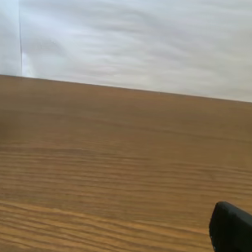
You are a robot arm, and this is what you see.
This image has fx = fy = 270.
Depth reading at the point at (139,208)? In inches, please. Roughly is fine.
13 inches
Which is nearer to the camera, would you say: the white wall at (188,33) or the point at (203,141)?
the point at (203,141)
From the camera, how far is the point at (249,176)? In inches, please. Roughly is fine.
16 inches
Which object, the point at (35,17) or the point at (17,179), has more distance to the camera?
the point at (35,17)
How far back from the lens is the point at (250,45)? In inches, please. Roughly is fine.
23 inches
